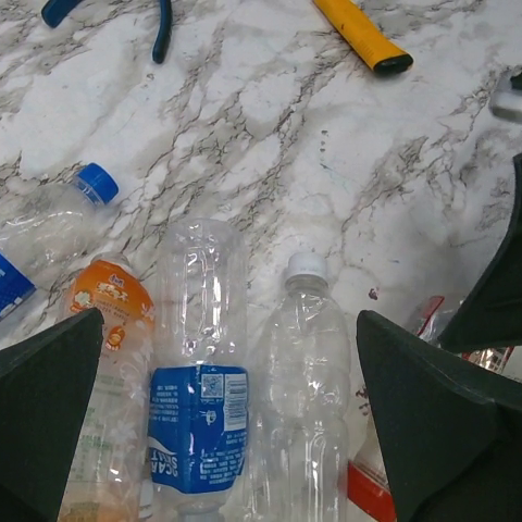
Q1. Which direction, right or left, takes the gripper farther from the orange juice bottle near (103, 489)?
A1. Right.

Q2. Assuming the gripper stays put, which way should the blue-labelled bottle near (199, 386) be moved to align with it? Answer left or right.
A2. Right.

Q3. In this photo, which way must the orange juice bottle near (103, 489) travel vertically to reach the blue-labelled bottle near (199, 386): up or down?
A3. Up.

